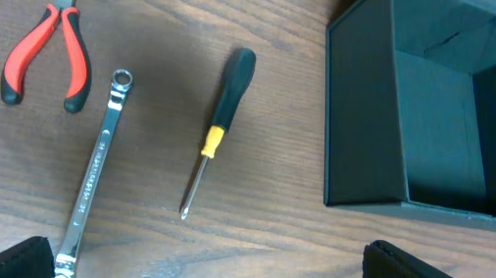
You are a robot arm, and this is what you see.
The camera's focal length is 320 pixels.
Prompt: Left or right of the claw is the pliers? Reply in plain English.
Response: My answer: left.

Prompt: Before grasping the screwdriver, what lateral and vertical alignment move is needed (cm)? No need to be exact. Reply in plain English.
Response: Needs 3 cm right and 2 cm up to point at the screwdriver.

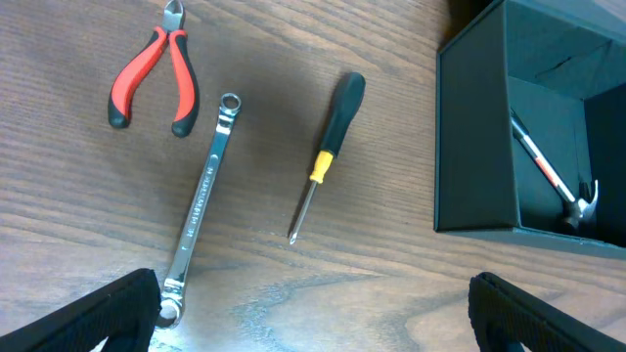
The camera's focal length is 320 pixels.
Prompt: Left or right of the claw is the hammer? Reply in plain English.
Response: My answer: right.

Prompt: Before grasping the screwdriver, what lateral and vertical alignment move is needed (cm)? No need to be exact. Reply in plain English.
Response: Needs 3 cm right and 2 cm up to point at the screwdriver.

